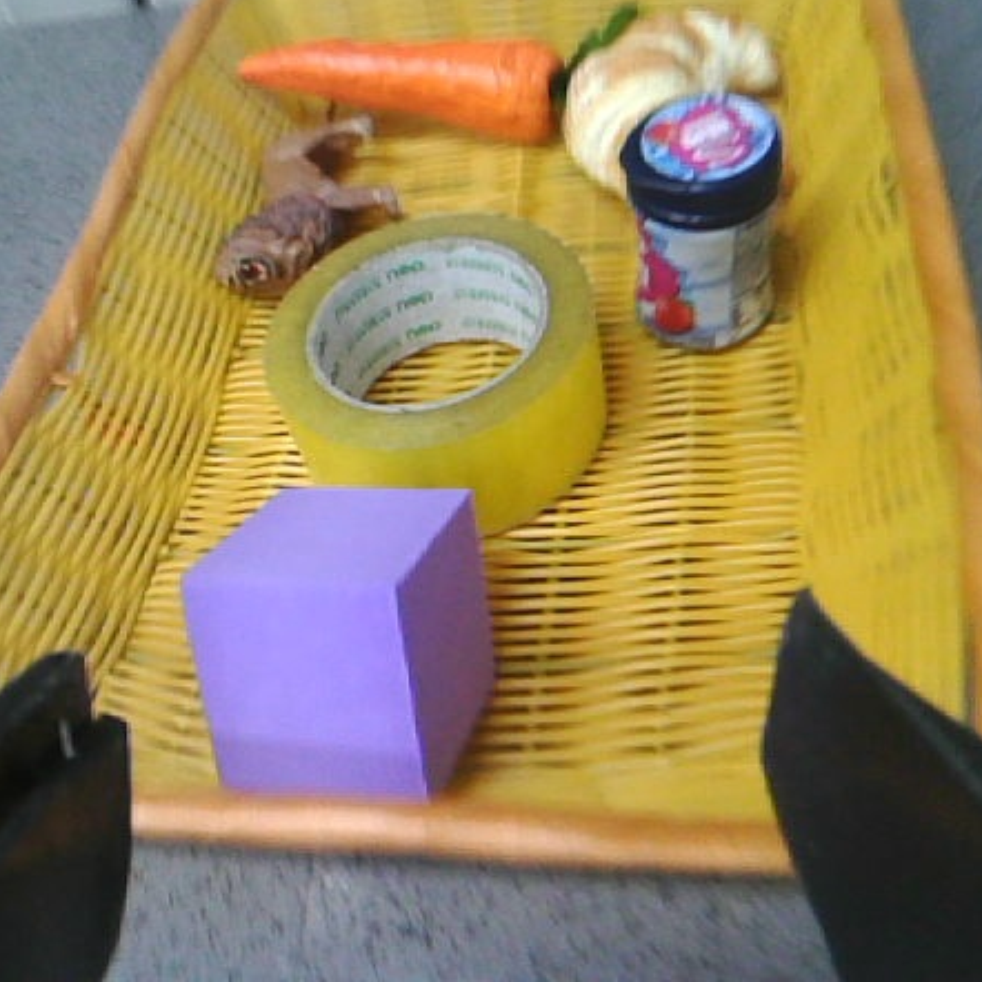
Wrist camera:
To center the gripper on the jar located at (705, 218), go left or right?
Right
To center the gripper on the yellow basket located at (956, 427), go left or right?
Right
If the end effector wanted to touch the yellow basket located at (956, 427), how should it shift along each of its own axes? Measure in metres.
0.134 metres to the right, 0.029 metres down, 0.166 metres forward
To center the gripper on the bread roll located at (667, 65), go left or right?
Right
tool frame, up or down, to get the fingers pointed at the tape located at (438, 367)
Down
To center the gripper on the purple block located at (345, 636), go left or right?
Left
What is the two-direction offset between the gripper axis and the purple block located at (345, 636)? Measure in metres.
0.020 metres to the left, 0.065 metres down
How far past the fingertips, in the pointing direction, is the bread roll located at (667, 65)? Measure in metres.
About 0.337 metres
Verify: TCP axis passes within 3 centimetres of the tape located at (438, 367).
No
